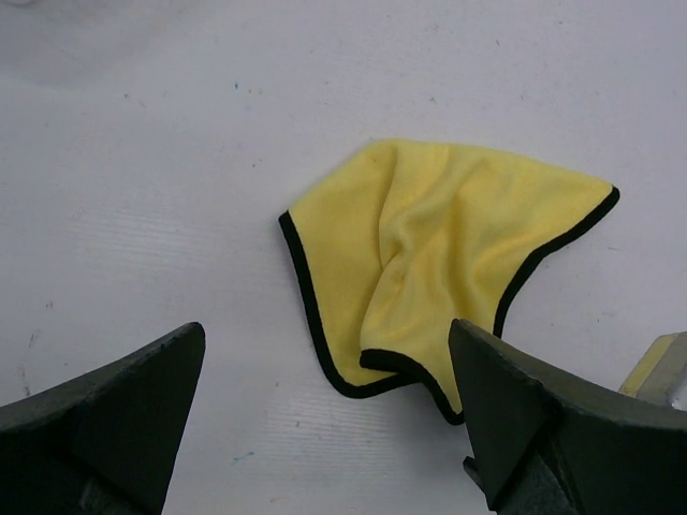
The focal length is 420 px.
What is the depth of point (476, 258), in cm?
32.3
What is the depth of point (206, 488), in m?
0.277
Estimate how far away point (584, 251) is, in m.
0.362
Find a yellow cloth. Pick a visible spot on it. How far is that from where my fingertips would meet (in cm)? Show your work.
Where the fingertips would meet: at (327, 330), depth ≈ 14.8 cm
Yellow cloth: at (421, 236), depth ≈ 31.2 cm
Forward = object depth - fingertip depth = 31.2 - 14.8 = 16.4 cm
Right of the fingertips ≈ 6.1 cm
Down from the fingertips ≈ -4.3 cm
Total distance = √(forward² + right² + down²) = √(16.4² + 6.1² + (-4.3)²) = 18.0 cm
